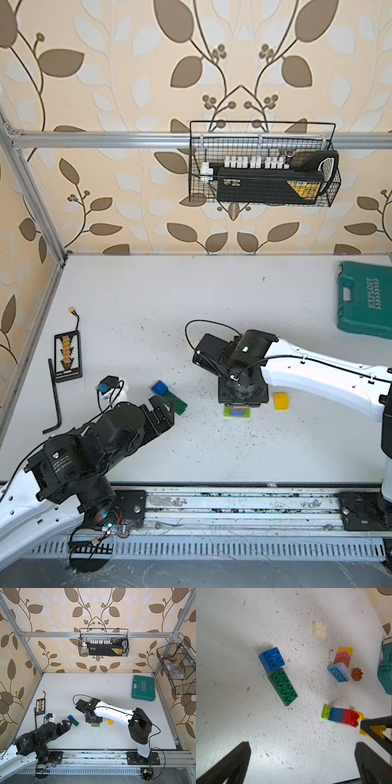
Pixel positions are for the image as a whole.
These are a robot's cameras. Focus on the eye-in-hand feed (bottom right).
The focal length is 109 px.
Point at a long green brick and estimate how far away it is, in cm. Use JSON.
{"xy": [283, 687], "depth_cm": 20.2}
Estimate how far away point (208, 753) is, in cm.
14.2
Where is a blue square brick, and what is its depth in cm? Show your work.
Location: (271, 659)
Edges: (262, 664), (281, 655)
Apparent span = √((281 - 262)² + (664 - 655)²) = 21 px
Real span ≈ 3.5 cm
Distance = focal length × real span / apparent span = 109 × 3.5 / 21 = 18.2 cm
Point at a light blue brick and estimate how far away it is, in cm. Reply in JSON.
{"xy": [338, 673], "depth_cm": 29.4}
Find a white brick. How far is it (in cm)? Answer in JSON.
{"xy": [318, 630], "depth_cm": 25.6}
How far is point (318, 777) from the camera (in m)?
0.257
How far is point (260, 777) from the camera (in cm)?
17.9
